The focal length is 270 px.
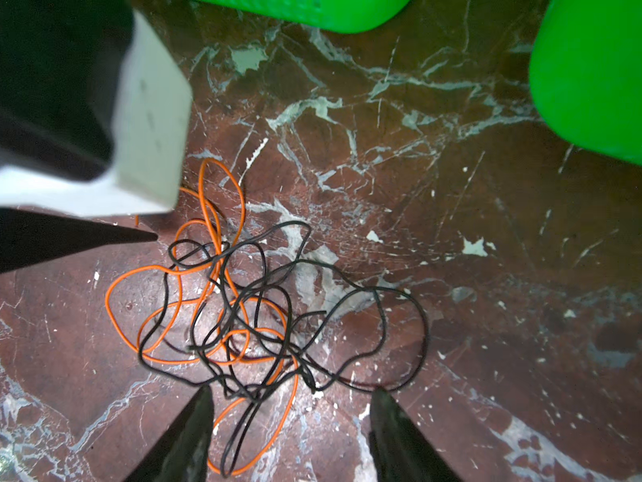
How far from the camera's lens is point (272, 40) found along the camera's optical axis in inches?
5.98

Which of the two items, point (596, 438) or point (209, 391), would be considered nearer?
point (209, 391)

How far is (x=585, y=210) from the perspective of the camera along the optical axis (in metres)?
0.15

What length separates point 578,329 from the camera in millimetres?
148

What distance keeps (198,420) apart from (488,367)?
0.14 meters

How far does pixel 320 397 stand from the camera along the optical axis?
15.5cm

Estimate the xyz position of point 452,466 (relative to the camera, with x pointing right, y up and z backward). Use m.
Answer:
(0.068, -0.111, -0.152)

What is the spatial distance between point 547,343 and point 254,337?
150mm

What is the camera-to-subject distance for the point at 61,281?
16.2 centimetres

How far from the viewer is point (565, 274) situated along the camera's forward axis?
0.484 ft

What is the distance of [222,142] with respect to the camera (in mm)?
154

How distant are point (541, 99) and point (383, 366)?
0.446 feet

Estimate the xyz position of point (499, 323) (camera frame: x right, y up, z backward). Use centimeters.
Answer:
(8.9, -3.9, -14.9)

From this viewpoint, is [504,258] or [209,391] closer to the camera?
[209,391]

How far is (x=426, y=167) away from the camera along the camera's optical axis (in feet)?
0.49

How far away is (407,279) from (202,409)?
0.11 meters

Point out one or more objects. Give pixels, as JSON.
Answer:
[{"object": "orange-and-black cables", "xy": [242, 329]}]
